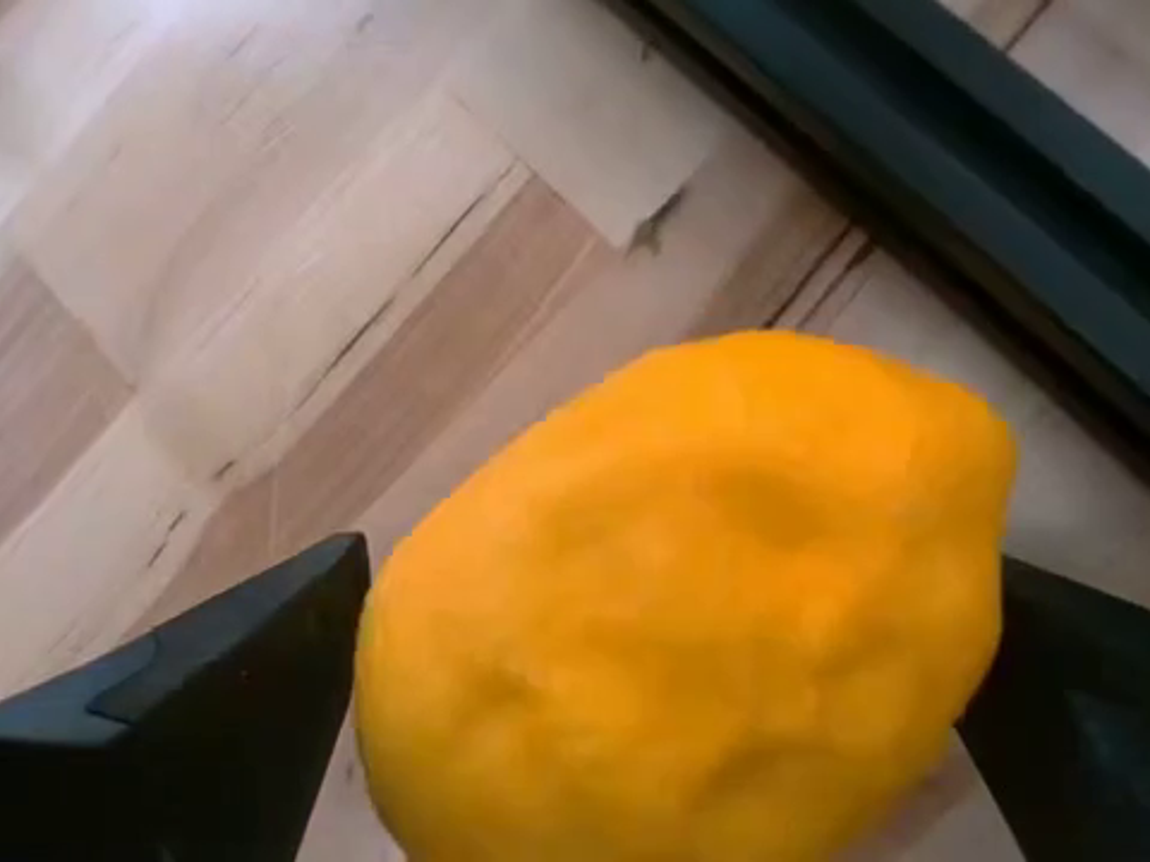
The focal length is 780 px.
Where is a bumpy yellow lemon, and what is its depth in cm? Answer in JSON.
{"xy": [686, 597], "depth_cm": 6.9}
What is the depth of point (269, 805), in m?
0.079
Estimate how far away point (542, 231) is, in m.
0.119
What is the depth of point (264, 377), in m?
0.128
